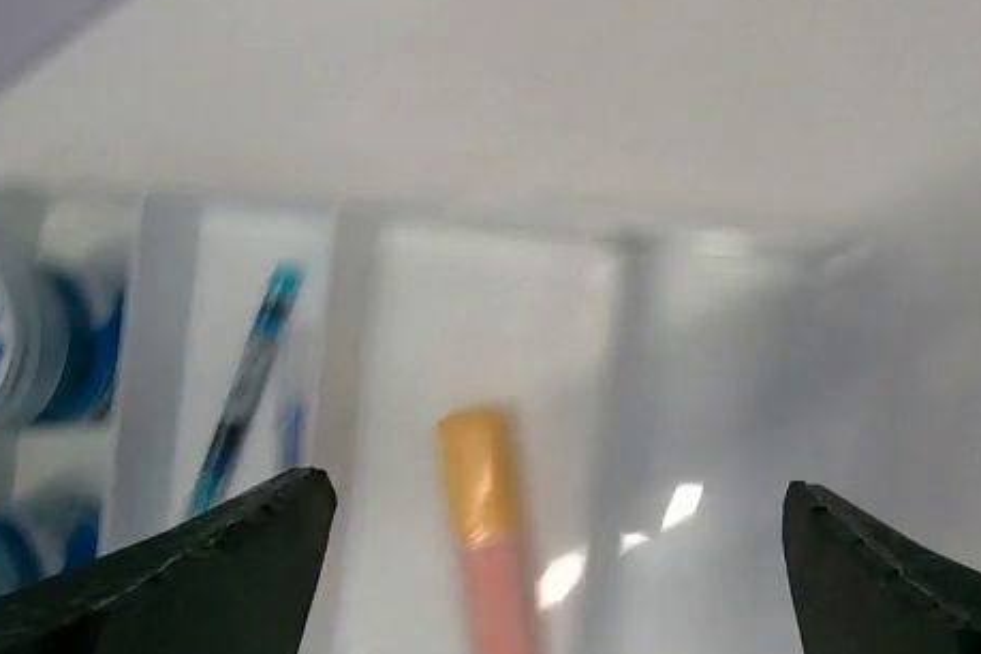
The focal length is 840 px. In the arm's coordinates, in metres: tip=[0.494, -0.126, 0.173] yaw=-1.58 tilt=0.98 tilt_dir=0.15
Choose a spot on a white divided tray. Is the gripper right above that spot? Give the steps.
White divided tray: pixel (659, 362)
Spot straight below the gripper: (664, 483)
Offset right in the picture ≈ -0.001 m
Offset up in the picture ≈ 0.041 m
Picture right, in the arm's axes = (cos(yaw), sin(yaw)) = (cos(-1.58), sin(-1.58)) = (-0.009, -1.000)
Picture up, in the arm's axes = (-sin(yaw), cos(yaw)) = (1.000, -0.009)
Move = offset right × picture right + offset up × picture up = -0.001 × (-0.009, -1.000) + 0.041 × (1.000, -0.009) = (0.041, 0.001) m
New position = tip + move = (0.494, -0.126) + (0.041, 0.001) = (0.535, -0.125) m
Length of the move = √(0.041² + 0.001²) = 0.041 m
Lined up (within 0.02 m)? 0.041 ≥ 0.02, so no
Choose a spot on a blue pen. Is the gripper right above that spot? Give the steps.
Blue pen: pixel (259, 351)
Spot straight below the gripper: (664, 483)
Offset right in the picture ≈ -0.154 m
Offset up in the picture ≈ 0.049 m
Picture right, in the arm's axes = (cos(yaw), sin(yaw)) = (cos(-1.58), sin(-1.58)) = (-0.009, -1.000)
Picture up, in the arm's axes = (-sin(yaw), cos(yaw)) = (1.000, -0.009)
Move = offset right × picture right + offset up × picture up = -0.154 × (-0.009, -1.000) + 0.049 × (1.000, -0.009) = (0.050, 0.154) m
New position = tip + move = (0.494, -0.126) + (0.050, 0.154) = (0.544, 0.028) m
Length of the move = √(0.050² + 0.154²) = 0.162 m
Lined up (within 0.02 m)? 0.162 ≥ 0.02, so no
